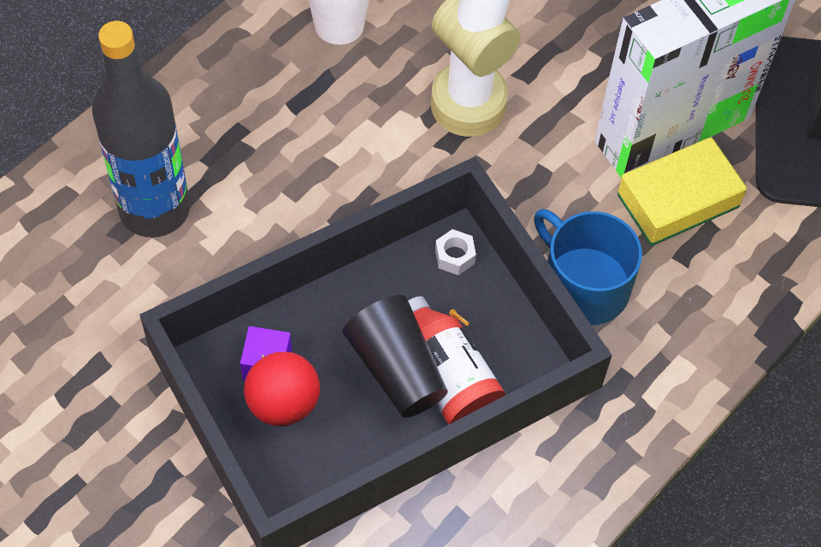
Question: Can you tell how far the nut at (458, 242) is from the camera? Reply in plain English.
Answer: 5.5ft or so.

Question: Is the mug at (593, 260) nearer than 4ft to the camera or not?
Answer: No

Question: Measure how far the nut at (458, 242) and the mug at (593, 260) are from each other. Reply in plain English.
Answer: 0.5ft

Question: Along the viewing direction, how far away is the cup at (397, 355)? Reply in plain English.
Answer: It's roughly 4.9ft from the lens.

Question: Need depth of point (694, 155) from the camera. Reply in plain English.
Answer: Roughly 5.5ft.

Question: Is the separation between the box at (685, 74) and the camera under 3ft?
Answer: No

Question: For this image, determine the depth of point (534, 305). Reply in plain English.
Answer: Estimated at 5.4ft.

